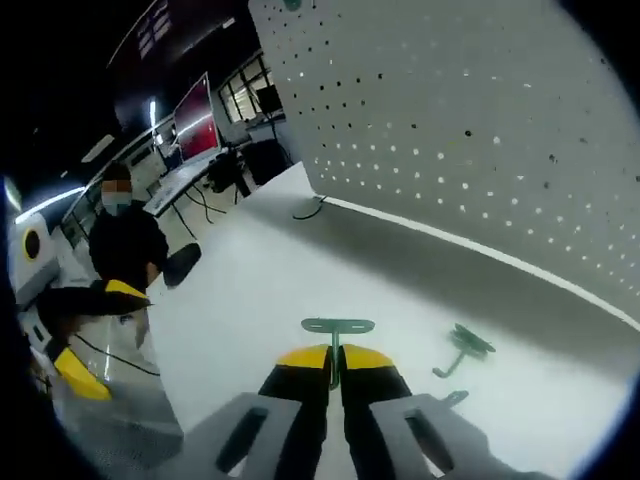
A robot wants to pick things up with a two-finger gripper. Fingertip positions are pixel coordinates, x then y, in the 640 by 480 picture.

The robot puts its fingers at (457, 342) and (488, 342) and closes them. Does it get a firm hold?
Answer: No

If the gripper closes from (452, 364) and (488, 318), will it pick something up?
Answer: Yes

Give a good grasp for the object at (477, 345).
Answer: [[465, 357], [480, 328]]

